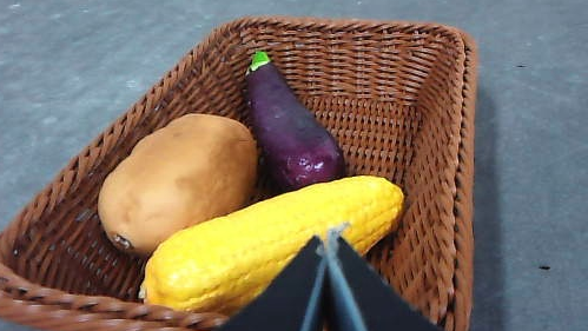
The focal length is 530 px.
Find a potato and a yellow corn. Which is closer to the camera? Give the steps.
Potato: pixel (189, 174), depth ≈ 24.6 cm
Yellow corn: pixel (215, 264), depth ≈ 21.6 cm
Depths: 21.6 < 24.6
Answer: yellow corn
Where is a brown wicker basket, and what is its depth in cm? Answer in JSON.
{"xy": [390, 86], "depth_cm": 40.2}
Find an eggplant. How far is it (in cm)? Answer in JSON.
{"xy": [302, 154], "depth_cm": 28.0}
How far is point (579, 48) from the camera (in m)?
0.49
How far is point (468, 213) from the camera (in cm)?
22.3
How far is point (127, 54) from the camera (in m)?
0.51
